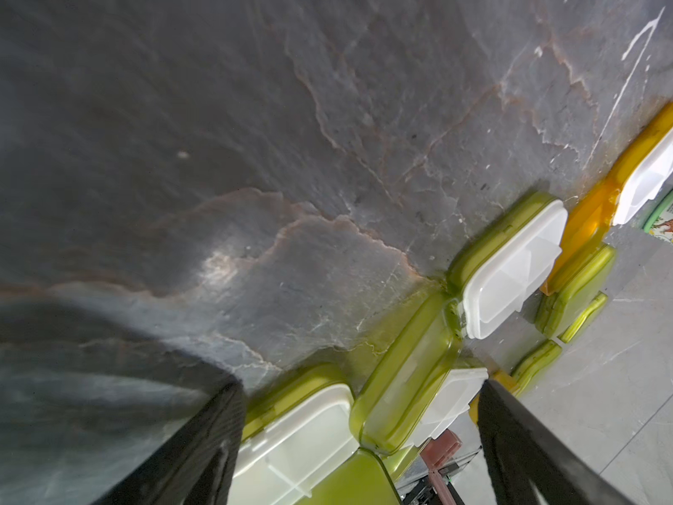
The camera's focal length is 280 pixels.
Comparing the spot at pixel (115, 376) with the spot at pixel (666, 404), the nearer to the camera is the spot at pixel (115, 376).
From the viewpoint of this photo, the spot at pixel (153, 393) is 8.3cm away.
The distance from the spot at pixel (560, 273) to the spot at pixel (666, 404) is 68.3cm.
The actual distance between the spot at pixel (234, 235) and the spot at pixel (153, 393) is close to 5.0cm.
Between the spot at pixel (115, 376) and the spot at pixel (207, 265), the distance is 3.4cm.
